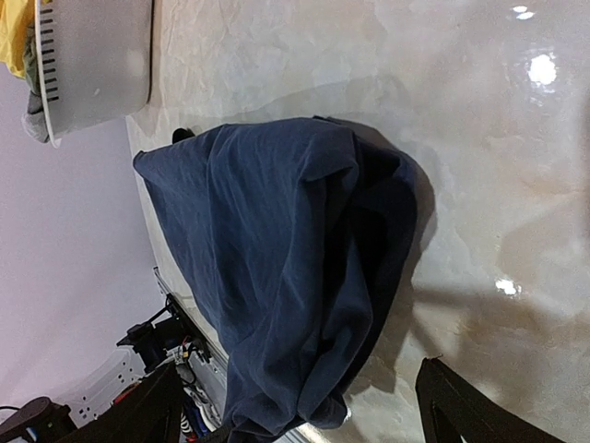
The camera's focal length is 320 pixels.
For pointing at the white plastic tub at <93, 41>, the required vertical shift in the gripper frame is up.
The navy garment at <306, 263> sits 4.6 cm from the gripper's fingertips.
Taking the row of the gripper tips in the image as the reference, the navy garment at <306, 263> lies above it.
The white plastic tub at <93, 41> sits 39.4 cm from the gripper's fingertips.
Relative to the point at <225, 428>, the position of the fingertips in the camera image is higher.
